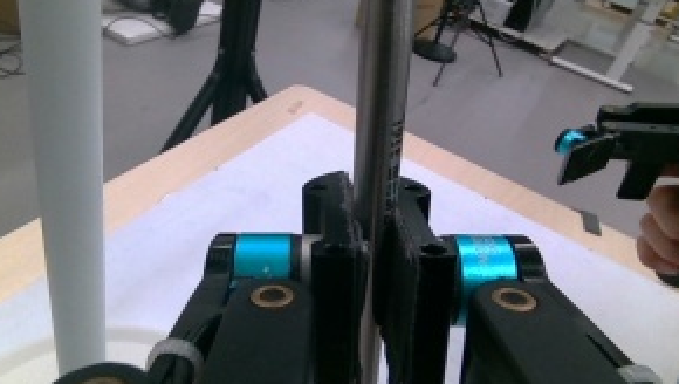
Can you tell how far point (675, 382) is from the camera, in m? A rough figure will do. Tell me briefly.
Somewhere near 0.5 metres.

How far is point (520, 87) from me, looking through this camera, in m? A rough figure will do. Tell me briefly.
Estimated at 2.8 metres.

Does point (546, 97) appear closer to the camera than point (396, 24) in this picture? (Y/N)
N

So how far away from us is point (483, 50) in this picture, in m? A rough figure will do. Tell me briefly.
Estimated at 3.2 metres.

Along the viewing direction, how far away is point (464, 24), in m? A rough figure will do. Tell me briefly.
Its depth is about 3.4 metres.

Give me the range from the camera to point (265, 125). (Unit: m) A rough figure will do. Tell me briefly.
0.7 metres.

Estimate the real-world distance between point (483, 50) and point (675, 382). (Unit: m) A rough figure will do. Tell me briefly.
3.0 metres or so.

